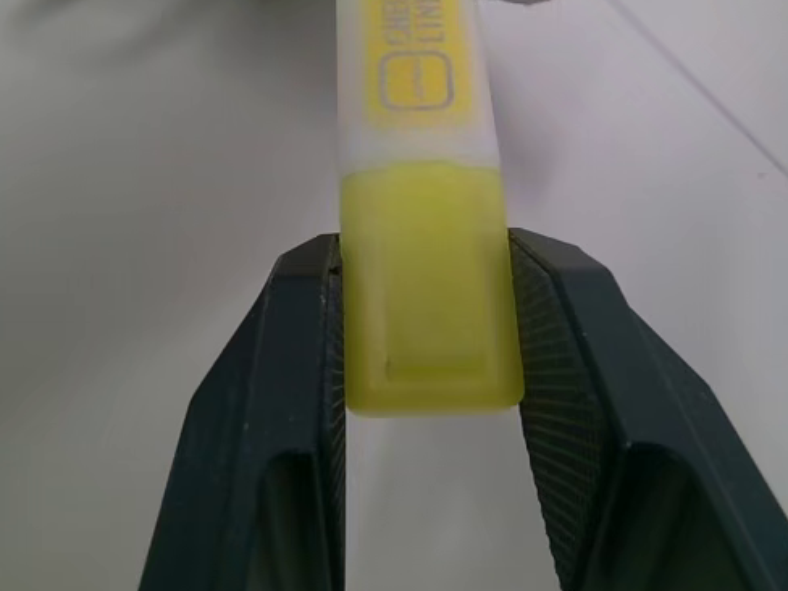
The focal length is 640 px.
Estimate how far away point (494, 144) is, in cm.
9.9
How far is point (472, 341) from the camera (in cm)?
8.3
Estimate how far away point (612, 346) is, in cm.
6.5
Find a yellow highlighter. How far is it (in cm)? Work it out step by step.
Location: (417, 133)
Endpoints: (340, 127), (493, 120)
Size in pixels = sqrt((493 - 340)**2 + (127 - 120)**2) = 153 px
Actual size ~ 2.4 cm
Depth = focal length * actual size / size in pixels = 640 * 2.4 / 153 = 10.0 cm
